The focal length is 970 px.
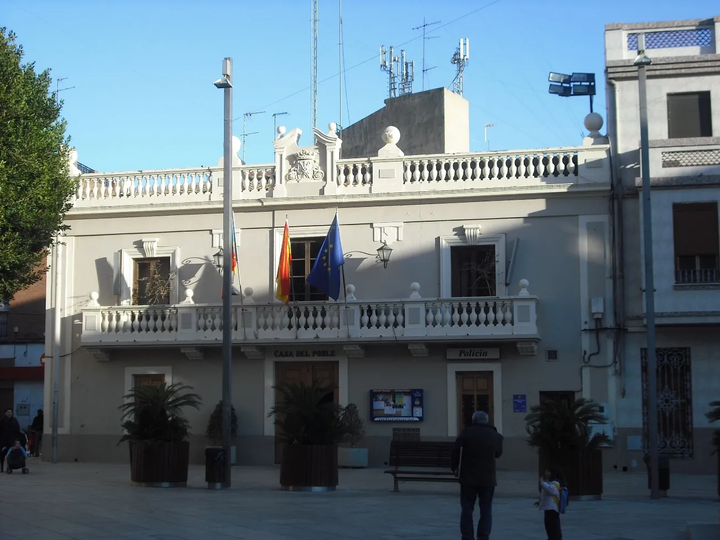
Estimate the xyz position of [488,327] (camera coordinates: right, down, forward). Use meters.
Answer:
(3.09, 1.39, 23.16)

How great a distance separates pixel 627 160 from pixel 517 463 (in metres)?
7.84

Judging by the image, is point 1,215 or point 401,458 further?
point 1,215

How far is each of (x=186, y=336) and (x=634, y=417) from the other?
37.0 ft

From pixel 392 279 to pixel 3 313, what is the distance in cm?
2105

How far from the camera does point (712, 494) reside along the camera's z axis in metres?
17.7

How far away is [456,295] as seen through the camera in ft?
79.8

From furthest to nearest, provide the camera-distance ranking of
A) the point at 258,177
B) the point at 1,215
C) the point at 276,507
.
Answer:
the point at 258,177 > the point at 1,215 > the point at 276,507

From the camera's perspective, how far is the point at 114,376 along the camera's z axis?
85.7ft

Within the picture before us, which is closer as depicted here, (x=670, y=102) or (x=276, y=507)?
(x=276, y=507)

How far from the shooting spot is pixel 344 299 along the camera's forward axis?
81.0 ft

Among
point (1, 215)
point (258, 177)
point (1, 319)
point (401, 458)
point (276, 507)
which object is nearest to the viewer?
point (276, 507)

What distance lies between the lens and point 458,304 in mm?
23500

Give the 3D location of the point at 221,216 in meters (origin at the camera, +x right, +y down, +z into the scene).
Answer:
(-3.72, -1.43, 25.88)

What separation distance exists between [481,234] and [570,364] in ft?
12.7

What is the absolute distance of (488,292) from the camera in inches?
951

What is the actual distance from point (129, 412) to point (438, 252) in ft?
31.2

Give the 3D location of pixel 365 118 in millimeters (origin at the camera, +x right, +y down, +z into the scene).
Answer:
(201, -5235, 33469)

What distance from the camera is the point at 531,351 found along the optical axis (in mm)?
23391

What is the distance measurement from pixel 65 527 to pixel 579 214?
608 inches

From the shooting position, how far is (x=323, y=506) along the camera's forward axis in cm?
1470

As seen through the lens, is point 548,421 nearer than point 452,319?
Yes

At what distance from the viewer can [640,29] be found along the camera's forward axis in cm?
2392
